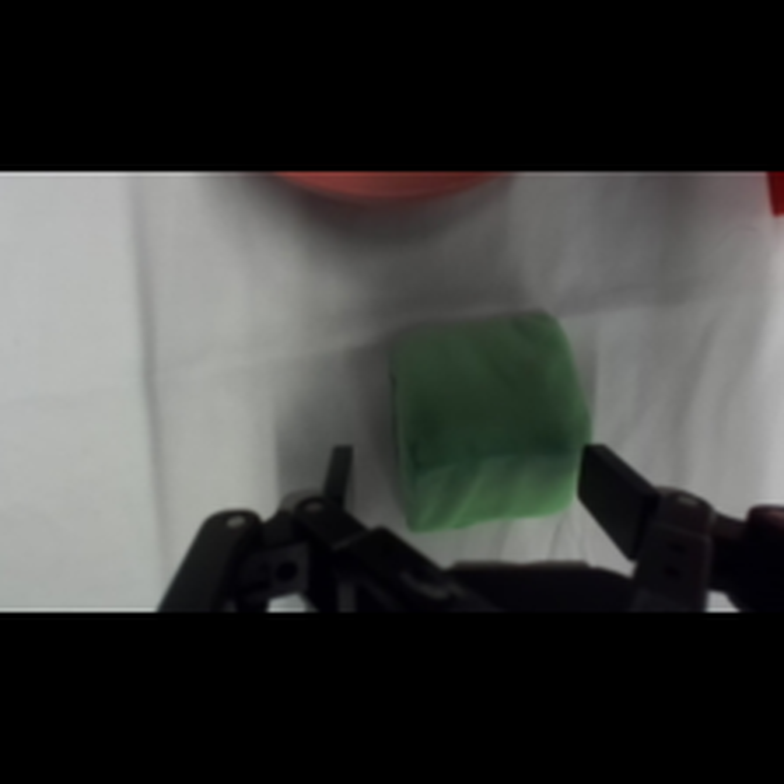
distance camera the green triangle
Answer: 165 mm
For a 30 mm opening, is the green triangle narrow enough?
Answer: no
